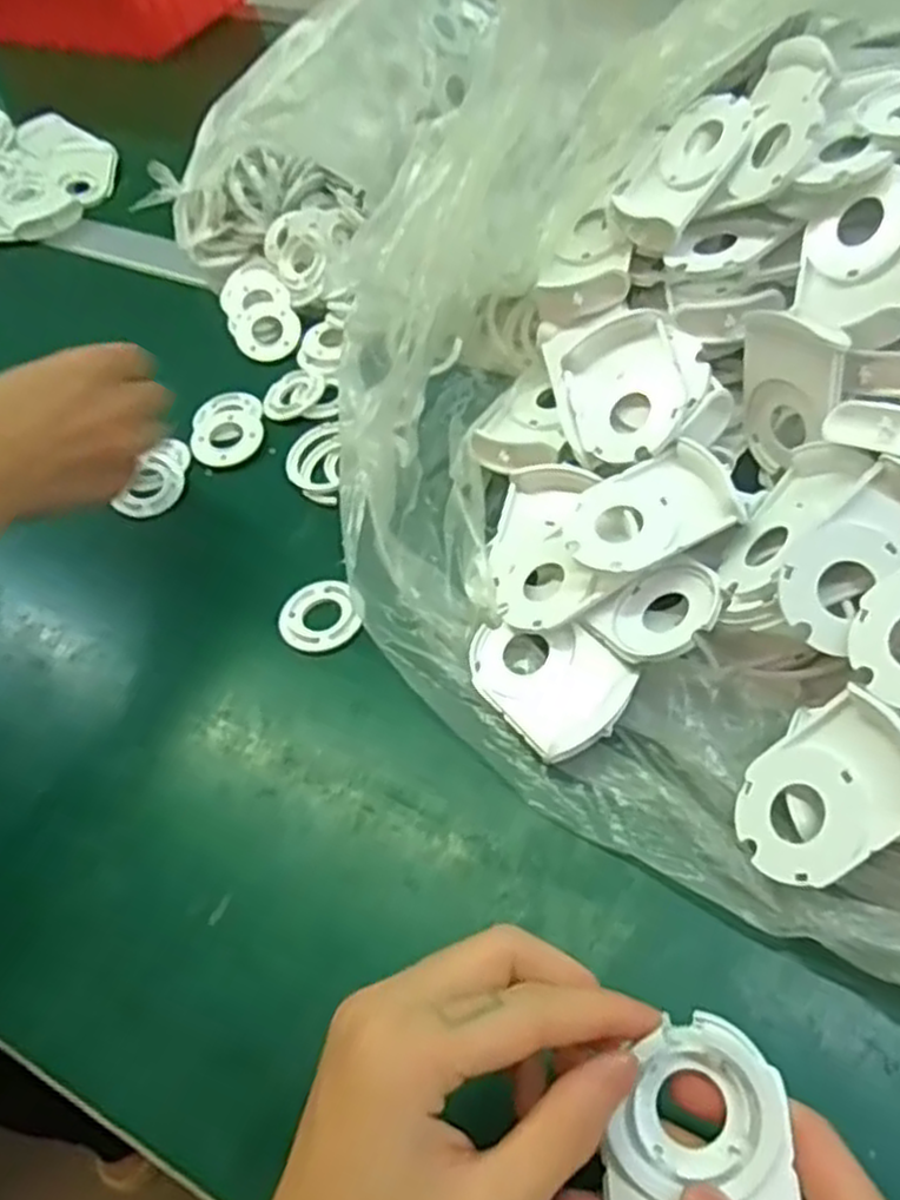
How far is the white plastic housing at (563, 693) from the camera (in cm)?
40.3
